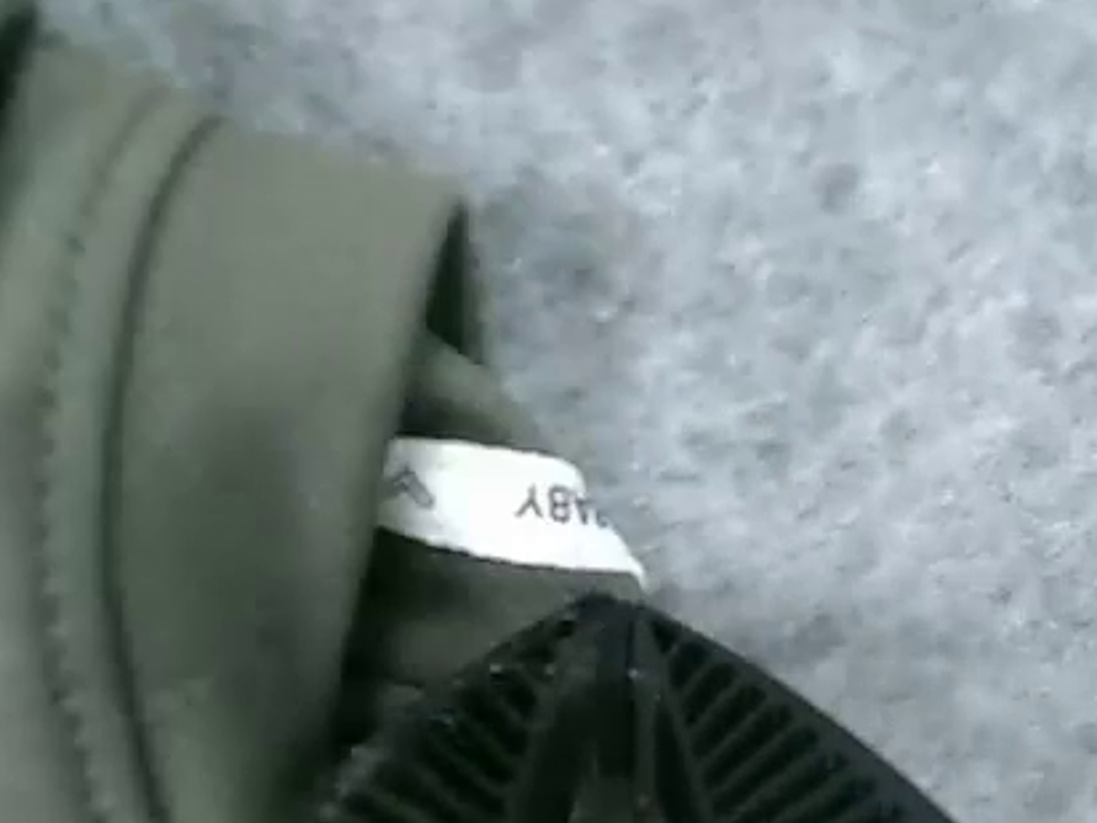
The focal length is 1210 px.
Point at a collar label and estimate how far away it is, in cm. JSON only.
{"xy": [496, 502], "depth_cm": 11.0}
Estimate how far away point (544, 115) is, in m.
0.108
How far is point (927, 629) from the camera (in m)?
0.129
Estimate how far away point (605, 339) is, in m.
0.116
